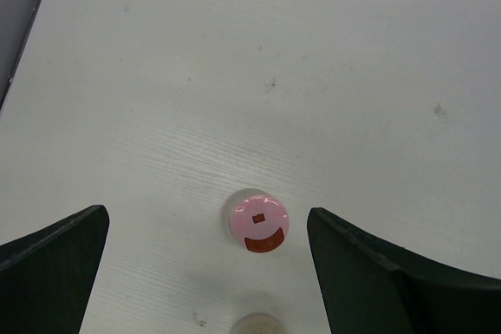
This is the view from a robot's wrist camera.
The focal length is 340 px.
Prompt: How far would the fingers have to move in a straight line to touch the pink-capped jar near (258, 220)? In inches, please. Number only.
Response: 4.8

